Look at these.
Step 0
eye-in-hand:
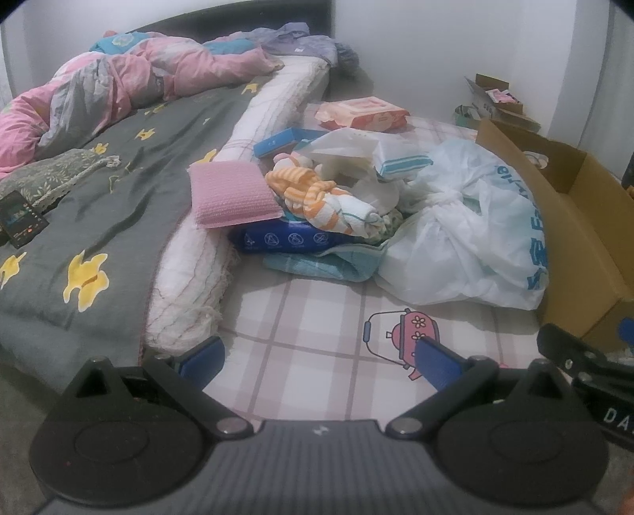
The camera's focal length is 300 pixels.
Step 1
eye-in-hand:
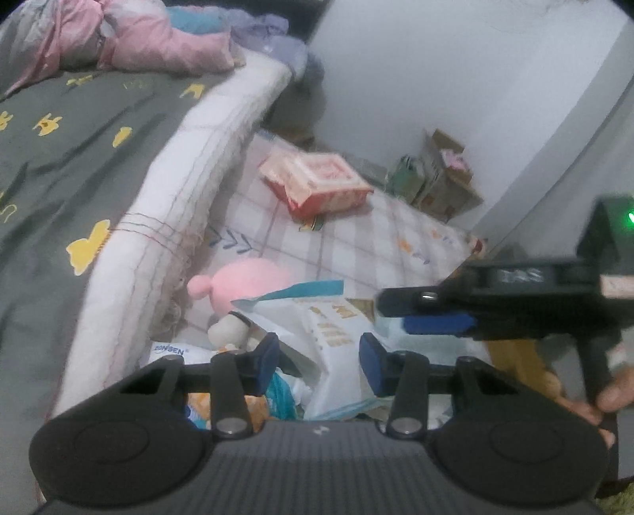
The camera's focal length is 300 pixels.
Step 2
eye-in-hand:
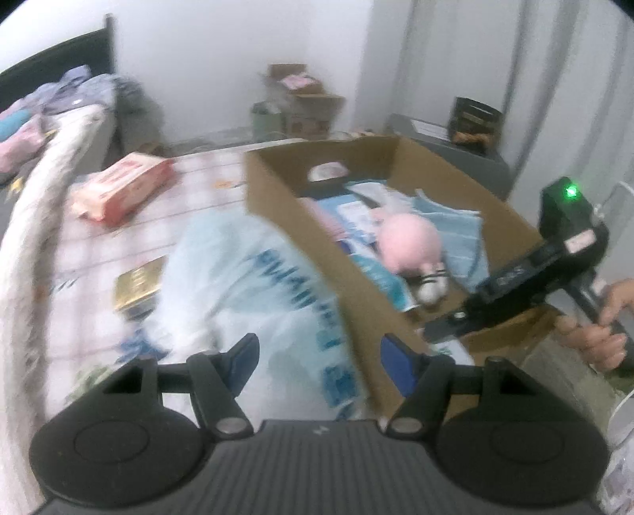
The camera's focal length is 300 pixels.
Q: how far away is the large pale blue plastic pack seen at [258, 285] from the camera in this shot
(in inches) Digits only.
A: 8.4
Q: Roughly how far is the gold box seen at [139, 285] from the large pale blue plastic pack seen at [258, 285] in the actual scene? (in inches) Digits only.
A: 6.7
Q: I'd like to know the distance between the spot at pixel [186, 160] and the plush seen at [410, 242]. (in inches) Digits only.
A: 19.5
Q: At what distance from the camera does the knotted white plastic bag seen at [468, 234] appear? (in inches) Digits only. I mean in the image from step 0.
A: 9.7
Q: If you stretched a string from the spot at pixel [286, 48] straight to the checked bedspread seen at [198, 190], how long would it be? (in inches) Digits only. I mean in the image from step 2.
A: 66.5
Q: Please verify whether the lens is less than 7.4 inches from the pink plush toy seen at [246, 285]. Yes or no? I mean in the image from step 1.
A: No.
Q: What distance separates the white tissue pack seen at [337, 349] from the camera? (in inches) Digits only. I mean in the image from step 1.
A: 6.9
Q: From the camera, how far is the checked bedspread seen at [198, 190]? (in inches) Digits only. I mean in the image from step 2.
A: 19.0
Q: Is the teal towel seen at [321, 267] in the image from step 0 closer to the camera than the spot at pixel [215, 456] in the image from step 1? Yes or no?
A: No.
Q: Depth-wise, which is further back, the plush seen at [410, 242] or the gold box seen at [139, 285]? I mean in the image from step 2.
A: plush
